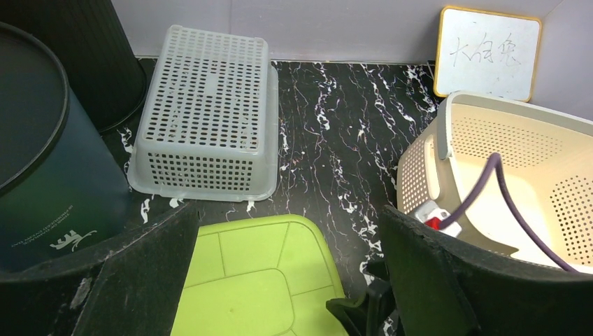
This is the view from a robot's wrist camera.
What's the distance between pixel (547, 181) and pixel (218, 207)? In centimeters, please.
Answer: 69.4 centimeters
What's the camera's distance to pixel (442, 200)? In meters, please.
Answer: 0.445 meters
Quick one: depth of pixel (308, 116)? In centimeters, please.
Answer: 66.6 centimeters
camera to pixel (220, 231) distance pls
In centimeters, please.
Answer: 43.8 centimeters
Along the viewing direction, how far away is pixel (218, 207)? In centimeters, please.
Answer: 53.4 centimeters
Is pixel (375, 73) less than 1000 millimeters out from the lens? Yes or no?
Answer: Yes
